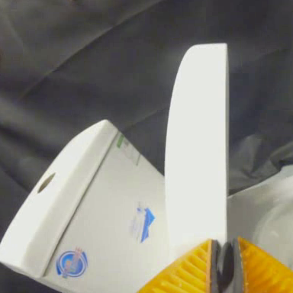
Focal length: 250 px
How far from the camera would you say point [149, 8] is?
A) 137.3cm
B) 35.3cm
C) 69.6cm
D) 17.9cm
C
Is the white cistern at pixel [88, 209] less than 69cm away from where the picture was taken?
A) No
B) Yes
B
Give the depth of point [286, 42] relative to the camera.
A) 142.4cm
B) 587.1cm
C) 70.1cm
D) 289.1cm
C
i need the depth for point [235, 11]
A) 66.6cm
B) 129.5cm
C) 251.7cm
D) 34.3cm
A
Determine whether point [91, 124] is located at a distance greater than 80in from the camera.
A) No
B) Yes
A
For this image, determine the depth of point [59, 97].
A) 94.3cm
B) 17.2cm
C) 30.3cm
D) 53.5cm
A
